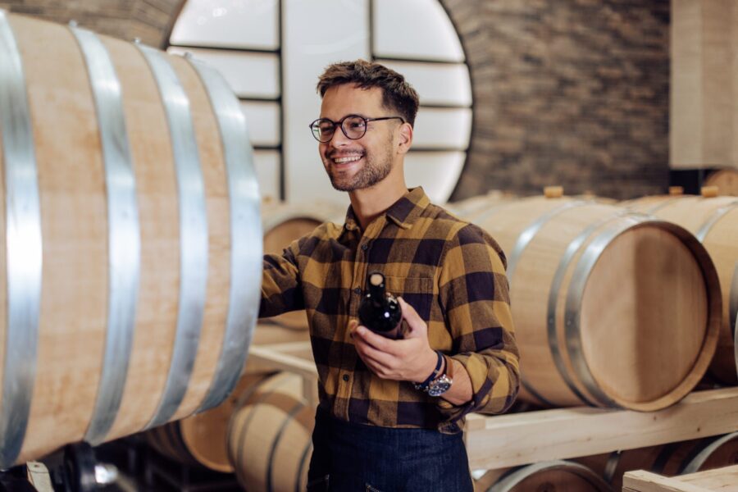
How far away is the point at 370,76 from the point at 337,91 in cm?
7

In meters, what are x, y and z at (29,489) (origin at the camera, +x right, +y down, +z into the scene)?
(-0.54, 0.38, 1.25)

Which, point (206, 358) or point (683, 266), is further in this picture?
point (683, 266)

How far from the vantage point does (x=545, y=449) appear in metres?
2.34

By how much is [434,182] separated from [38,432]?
617cm

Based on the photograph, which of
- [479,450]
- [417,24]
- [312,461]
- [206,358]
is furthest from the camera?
[417,24]

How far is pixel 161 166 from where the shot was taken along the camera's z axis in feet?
3.81

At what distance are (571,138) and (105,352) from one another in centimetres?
706

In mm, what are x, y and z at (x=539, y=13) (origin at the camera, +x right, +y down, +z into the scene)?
(1618, -2210, 7512)

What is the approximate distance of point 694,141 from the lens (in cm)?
789

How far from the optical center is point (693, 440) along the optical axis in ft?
8.78

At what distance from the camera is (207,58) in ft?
20.3

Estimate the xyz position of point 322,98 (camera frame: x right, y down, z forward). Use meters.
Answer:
(-0.10, -0.31, 1.66)

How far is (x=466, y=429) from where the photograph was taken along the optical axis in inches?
86.7

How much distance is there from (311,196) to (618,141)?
335cm

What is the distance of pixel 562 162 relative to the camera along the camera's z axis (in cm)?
764

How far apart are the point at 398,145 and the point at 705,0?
7.23 m

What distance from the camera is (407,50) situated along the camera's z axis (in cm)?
696

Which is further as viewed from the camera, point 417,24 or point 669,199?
point 417,24

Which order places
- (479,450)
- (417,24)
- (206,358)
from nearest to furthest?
(206,358) → (479,450) → (417,24)

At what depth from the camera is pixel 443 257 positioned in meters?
1.59

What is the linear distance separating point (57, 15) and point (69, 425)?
17.2ft
